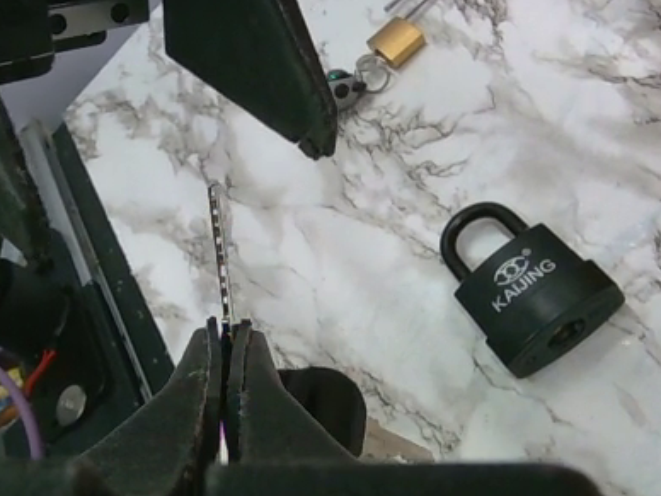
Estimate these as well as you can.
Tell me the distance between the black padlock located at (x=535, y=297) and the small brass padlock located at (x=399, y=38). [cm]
The distance is about 21.3 cm.
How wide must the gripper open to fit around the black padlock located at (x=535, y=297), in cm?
roughly 5.1 cm
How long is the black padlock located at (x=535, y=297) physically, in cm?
Maybe 8.8 cm.
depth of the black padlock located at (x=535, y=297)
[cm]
28.4 cm from the camera.
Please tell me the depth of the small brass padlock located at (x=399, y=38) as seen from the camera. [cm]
It's roughly 42.5 cm from the lens.
